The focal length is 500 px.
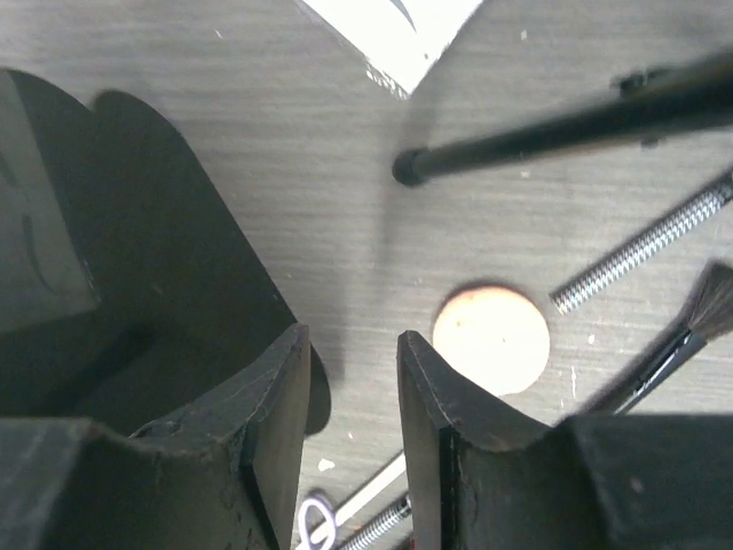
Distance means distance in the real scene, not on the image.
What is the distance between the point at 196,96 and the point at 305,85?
6.3cm

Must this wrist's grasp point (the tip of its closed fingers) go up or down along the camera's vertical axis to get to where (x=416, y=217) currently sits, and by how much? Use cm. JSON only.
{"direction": "up", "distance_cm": 5.0}

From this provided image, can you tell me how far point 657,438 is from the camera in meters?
0.033

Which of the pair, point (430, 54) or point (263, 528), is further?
point (430, 54)

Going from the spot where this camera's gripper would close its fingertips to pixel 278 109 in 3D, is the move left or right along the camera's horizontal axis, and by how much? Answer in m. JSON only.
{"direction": "left", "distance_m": 0.042}

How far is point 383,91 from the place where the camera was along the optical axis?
25.1cm

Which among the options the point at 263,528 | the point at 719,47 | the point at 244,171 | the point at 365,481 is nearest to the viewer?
the point at 263,528

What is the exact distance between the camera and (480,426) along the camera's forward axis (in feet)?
0.248

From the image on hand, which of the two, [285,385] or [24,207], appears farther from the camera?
[24,207]

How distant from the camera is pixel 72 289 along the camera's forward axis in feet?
1.021

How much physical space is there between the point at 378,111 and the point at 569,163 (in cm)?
9.8

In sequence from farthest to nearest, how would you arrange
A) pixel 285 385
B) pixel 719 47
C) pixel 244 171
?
pixel 244 171, pixel 719 47, pixel 285 385

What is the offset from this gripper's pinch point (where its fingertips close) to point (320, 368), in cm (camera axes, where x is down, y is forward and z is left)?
(3.5, 14.0, 2.3)

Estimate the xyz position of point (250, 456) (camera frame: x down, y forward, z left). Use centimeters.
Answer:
(2.4, 6.5, 1.5)

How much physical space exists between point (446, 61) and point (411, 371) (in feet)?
0.615

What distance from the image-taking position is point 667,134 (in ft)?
0.317

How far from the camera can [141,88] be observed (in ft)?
0.906

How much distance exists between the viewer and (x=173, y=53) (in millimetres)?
268

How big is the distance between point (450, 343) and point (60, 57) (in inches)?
10.77

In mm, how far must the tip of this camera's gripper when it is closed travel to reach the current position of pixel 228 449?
91

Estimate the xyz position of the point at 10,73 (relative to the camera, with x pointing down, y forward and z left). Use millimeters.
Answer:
(-119, 290, 211)

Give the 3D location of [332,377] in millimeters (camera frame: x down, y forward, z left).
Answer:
(60, 290, 20)

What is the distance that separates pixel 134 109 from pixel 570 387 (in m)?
0.286

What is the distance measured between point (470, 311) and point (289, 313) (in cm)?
10.3

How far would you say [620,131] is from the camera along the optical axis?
0.340 ft

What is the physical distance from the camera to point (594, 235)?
0.245m

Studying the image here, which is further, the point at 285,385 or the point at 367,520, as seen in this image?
the point at 367,520
